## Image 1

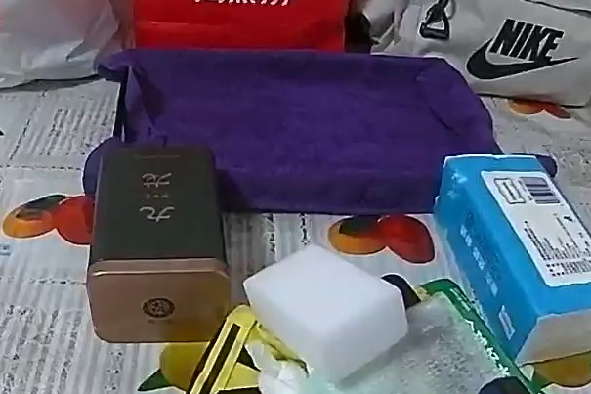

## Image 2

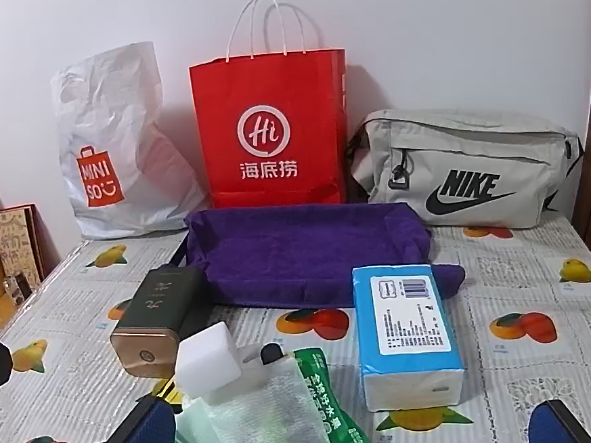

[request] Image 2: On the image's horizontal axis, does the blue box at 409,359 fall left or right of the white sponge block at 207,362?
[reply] right
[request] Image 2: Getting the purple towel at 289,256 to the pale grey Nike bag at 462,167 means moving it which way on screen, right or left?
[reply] right
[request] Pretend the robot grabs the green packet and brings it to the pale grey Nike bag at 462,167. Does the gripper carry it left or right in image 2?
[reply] right
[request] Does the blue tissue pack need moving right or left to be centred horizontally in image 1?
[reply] left
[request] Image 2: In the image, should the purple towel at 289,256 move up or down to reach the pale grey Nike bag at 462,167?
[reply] up
